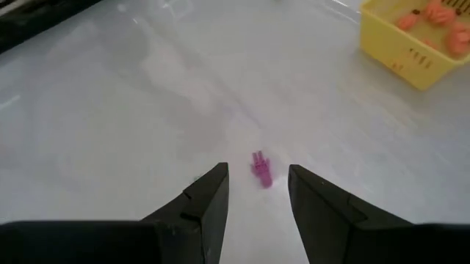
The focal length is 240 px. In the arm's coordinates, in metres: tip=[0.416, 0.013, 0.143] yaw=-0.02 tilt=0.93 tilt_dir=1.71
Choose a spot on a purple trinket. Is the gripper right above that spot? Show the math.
Purple trinket: at (260, 169)
Where the gripper would land: (277, 228)
Offset right in the picture ~ -0.012 m
Offset up in the picture ~ 0.057 m
Picture right, in the arm's axes = (cos(yaw), sin(yaw)) = (cos(-0.02), sin(-0.02)) = (1.000, -0.020)
Picture up, in the arm's axes = (-sin(yaw), cos(yaw)) = (0.020, 1.000)
Move = offset right * picture right + offset up * picture up = -0.012 * (1.000, -0.020) + 0.057 * (0.020, 1.000) = (-0.011, 0.057) m
Goal = tip + move = (0.416, 0.013) + (-0.011, 0.057) = (0.405, 0.070) m
Distance to move = sqrt((-0.011)**2 + 0.057**2) = 0.058 m
Lined up (within 0.02 m)? 0.058 >= 0.02, so no
